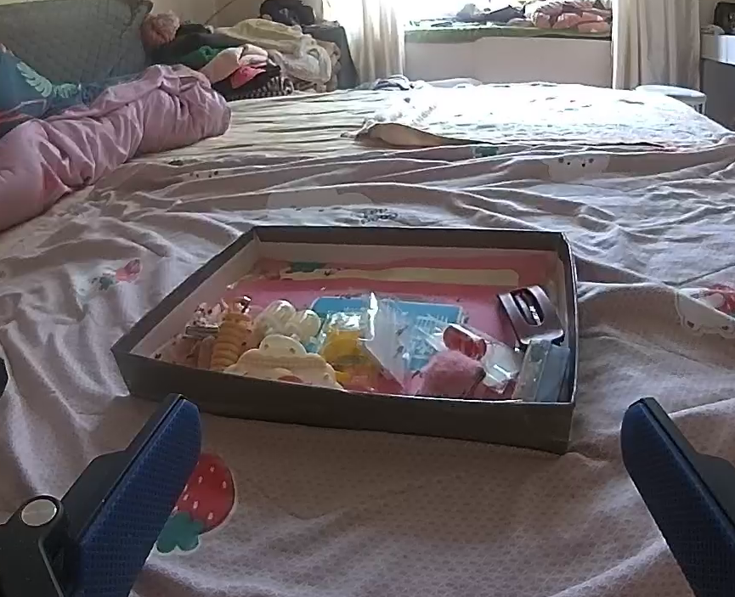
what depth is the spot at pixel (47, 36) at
160.1 centimeters
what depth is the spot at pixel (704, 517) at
6.8 centimeters
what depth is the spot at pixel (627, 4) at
217.6 centimeters
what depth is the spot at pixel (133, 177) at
86.3 centimeters
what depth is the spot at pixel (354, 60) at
273.4 centimeters
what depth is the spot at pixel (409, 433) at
28.0 centimeters
